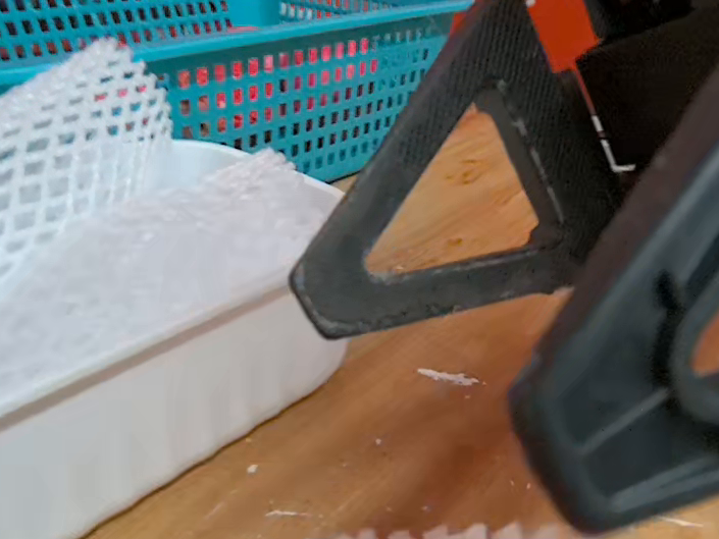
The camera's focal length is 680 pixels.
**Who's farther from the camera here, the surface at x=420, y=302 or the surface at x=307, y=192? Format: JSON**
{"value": "surface at x=307, y=192"}

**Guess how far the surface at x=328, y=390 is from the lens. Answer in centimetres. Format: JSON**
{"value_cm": 29.7}

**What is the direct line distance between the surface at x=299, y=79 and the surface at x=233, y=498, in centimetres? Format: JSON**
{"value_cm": 26.7}

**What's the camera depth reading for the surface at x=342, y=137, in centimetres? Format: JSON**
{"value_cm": 50.0}

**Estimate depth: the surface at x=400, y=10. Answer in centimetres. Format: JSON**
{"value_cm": 46.9}

